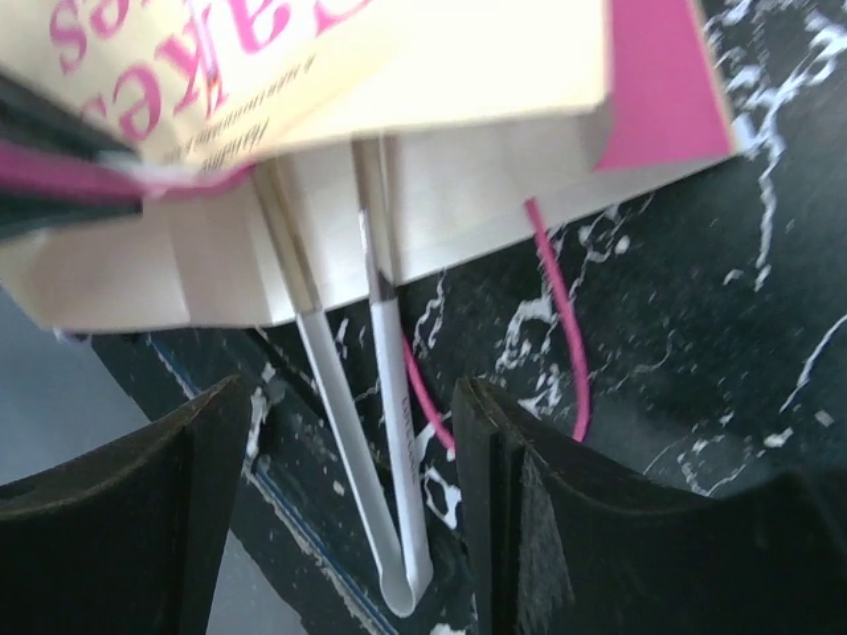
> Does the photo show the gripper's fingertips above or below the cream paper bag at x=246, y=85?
below
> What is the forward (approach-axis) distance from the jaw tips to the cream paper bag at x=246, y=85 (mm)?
59
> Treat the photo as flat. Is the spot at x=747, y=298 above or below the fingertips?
above
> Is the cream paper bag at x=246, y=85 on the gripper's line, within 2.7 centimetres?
nope
